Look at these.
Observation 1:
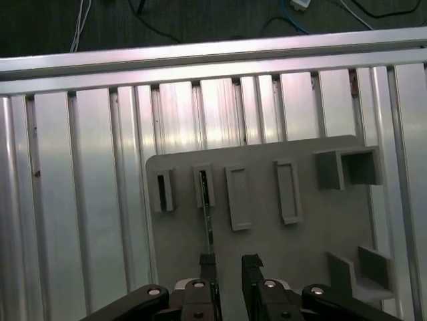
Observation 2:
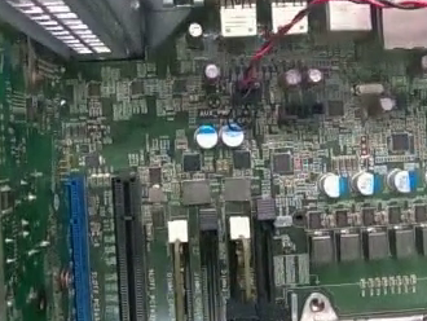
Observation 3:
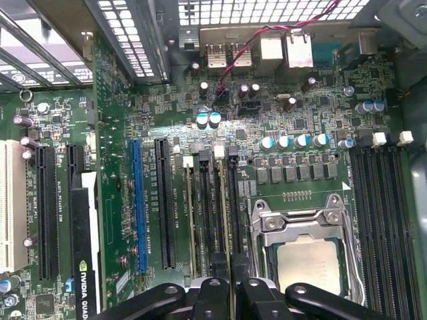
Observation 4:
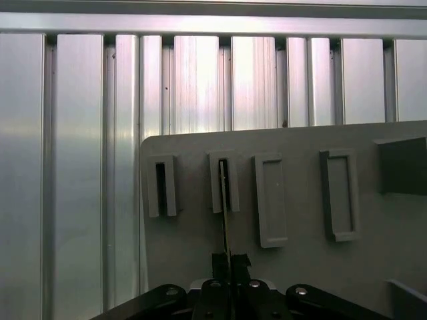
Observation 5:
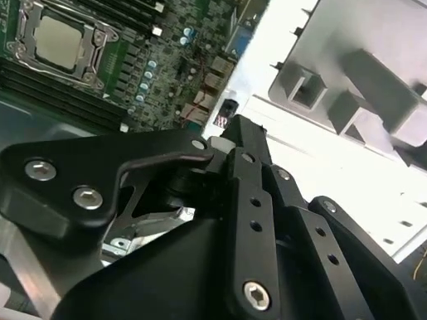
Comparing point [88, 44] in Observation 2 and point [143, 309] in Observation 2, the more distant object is point [143, 309] in Observation 2.
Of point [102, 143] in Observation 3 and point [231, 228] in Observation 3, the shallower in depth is point [102, 143] in Observation 3.
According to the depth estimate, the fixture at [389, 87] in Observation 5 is 0.255 metres from the camera.
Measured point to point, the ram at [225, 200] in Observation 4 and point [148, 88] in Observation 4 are 0.094 metres apart.
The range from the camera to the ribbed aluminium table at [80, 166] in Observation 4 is 0.178 metres.
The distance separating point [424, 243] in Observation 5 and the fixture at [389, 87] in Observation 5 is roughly 1.644 metres.
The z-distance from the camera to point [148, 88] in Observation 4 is 0.182 metres.
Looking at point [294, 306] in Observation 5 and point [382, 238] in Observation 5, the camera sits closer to point [294, 306] in Observation 5.
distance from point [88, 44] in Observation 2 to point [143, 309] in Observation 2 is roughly 0.097 metres
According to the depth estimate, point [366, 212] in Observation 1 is 0.253 metres from the camera.
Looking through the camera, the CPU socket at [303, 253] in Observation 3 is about 0.184 metres away.
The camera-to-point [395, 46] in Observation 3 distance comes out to 0.205 metres.
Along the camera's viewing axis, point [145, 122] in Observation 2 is 0.190 metres out.
